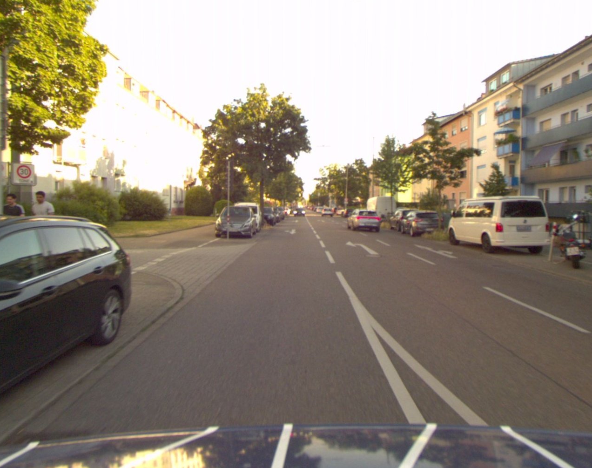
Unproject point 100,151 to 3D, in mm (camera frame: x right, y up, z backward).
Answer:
(-13516, 5702, -28680)

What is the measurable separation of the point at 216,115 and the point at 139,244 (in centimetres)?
1251

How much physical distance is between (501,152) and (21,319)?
1617 inches

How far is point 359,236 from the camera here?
2379cm

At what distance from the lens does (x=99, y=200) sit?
888 inches

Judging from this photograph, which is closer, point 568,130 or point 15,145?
point 15,145

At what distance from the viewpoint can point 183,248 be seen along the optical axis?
53.3 feet

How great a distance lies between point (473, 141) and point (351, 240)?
103ft

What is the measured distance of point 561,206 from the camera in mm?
30322

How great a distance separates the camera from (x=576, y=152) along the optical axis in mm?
29823

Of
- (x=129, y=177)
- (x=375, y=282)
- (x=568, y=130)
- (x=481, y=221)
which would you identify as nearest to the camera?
(x=375, y=282)

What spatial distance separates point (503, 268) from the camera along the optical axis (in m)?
12.4

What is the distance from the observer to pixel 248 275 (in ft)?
33.3

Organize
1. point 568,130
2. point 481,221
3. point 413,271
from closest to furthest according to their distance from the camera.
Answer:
point 413,271 < point 481,221 < point 568,130

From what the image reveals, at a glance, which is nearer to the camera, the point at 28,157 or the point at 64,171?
the point at 28,157

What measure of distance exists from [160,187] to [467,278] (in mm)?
37237

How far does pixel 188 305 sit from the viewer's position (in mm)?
7333

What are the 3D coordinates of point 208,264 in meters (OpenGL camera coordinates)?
(-2.44, -0.84, -11.76)

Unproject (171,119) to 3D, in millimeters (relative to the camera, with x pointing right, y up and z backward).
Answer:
(-13459, 12275, -44543)

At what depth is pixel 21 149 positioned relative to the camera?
698 inches

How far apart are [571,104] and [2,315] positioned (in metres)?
36.5

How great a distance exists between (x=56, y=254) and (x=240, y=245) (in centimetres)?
1378

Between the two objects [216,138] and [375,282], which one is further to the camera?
[216,138]
